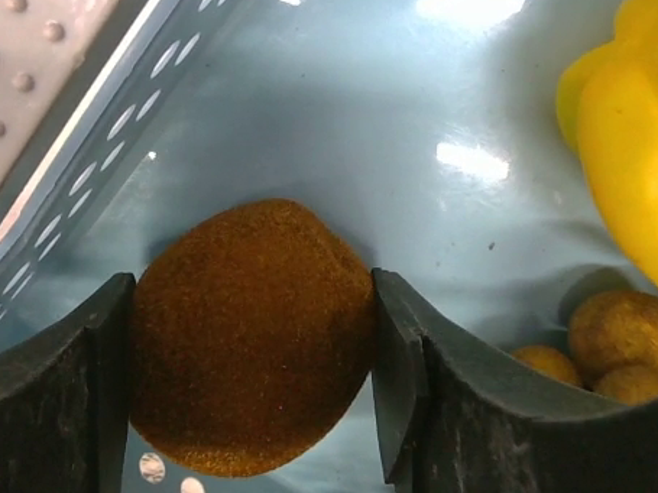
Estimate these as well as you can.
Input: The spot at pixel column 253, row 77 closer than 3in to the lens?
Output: no
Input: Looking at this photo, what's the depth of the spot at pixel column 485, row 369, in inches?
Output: 3.4in
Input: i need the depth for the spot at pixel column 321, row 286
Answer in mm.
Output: 122mm
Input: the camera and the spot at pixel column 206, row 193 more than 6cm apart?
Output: yes
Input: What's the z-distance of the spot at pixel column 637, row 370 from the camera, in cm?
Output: 13.1cm
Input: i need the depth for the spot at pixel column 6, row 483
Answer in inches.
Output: 2.6in
